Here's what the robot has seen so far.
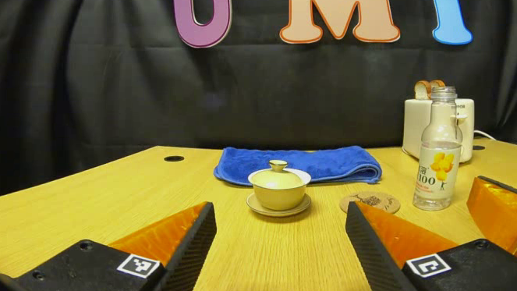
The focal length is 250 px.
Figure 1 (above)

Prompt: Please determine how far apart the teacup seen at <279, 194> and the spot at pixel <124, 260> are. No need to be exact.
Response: Roughly 24 centimetres.

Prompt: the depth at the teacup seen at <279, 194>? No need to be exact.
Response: Roughly 30 centimetres.

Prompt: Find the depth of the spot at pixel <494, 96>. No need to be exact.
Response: Roughly 53 centimetres.

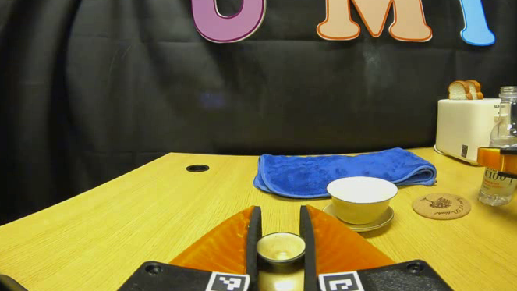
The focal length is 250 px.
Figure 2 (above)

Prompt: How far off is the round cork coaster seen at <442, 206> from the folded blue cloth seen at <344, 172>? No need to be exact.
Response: Roughly 18 centimetres.

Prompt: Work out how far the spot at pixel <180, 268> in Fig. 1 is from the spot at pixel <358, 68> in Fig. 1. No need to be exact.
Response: Roughly 66 centimetres.

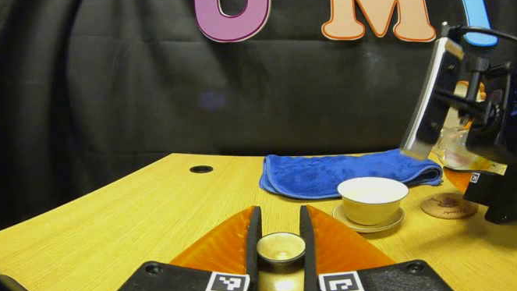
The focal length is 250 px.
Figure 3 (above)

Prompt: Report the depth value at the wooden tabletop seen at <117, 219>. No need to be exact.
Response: Roughly 29 centimetres.

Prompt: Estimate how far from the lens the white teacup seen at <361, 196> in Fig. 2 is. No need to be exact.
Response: Roughly 27 centimetres.

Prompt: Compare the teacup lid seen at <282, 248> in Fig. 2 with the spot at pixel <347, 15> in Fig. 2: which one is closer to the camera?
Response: The teacup lid seen at <282, 248> in Fig. 2.

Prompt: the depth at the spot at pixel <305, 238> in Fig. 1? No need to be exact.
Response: Roughly 27 centimetres.

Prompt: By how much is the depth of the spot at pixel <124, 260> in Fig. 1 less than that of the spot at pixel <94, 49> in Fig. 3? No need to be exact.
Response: 45 centimetres.

